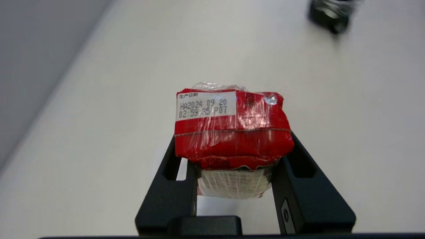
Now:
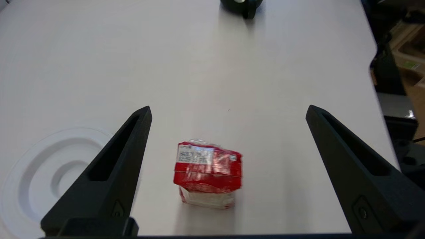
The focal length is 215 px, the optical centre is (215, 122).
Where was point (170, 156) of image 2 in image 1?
hidden
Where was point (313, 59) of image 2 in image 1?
[400, 82]
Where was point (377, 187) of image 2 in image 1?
on the gripper
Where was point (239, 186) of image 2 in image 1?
moved
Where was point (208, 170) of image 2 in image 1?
moved
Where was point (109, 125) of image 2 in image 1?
hidden
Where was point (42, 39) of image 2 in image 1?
[150, 37]
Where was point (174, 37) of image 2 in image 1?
[267, 46]
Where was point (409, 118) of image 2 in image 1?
out of view
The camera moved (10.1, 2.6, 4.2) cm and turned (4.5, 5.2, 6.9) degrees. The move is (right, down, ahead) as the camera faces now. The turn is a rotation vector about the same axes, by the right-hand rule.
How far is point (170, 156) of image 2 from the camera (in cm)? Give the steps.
Same point in image 1: hidden, so can't triangulate
Estimated depth ≈ 23.7 cm
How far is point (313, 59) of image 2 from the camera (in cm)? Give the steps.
Same point in image 1: (400, 82)
Lens distortion: small
Without the rotation = (400, 82) rotated by (-4.5, -5.2, -6.9) degrees = (362, 82)
Shift in x = 362 - 313 = 49 px
Pixels from centre = 362 - 215 = 147 px
Depth = (focal length * move right - pixels from centre * move ahead) / shift = (215 * 10.1 - 147 * 4.2) / 49 = (2171.5 - 617.4) / 49 = 1554.1 / 49 = 31.7 cm
